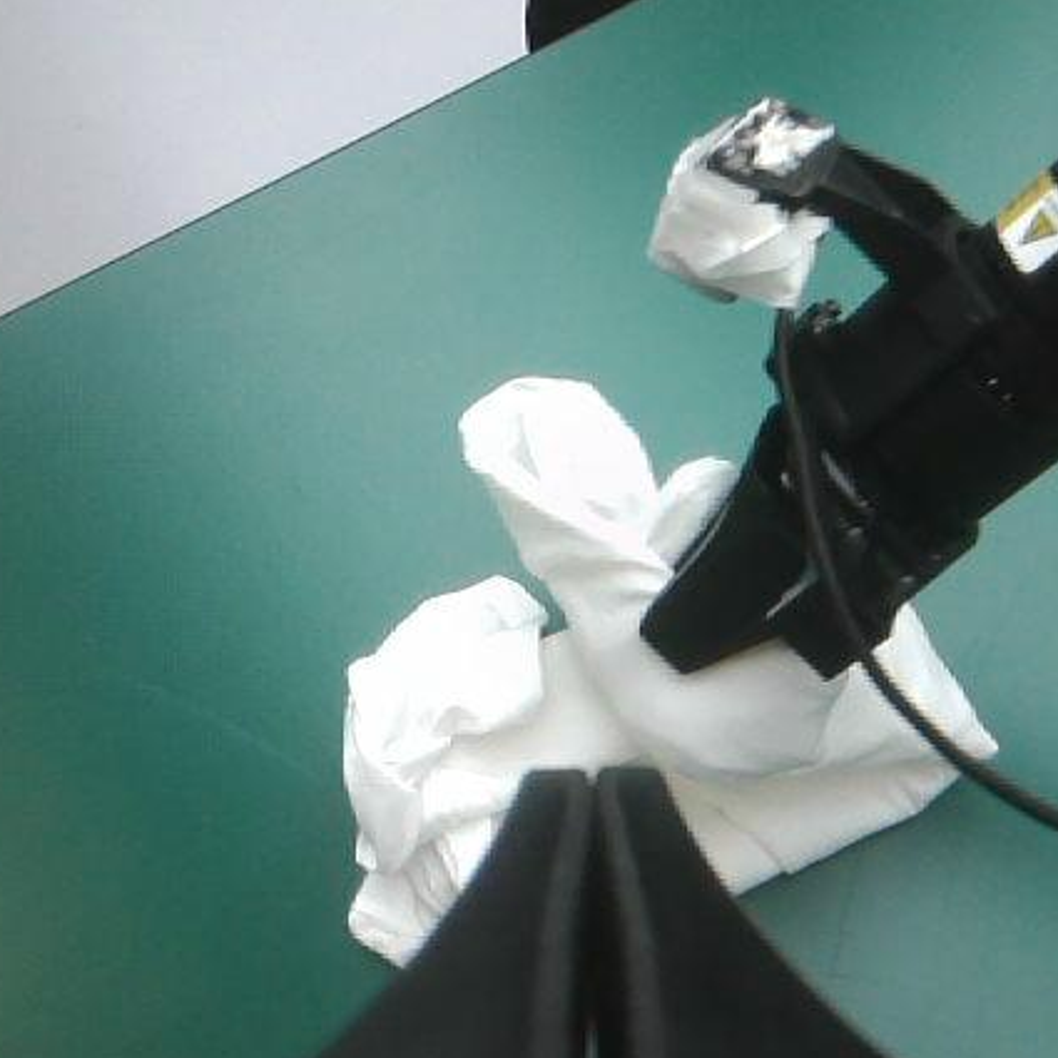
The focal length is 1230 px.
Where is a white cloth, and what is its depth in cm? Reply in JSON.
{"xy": [735, 245], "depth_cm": 29.4}
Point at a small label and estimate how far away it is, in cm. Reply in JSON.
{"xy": [1039, 225], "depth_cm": 28.0}
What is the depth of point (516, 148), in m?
0.631
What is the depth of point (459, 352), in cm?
57.7
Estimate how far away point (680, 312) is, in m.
0.573
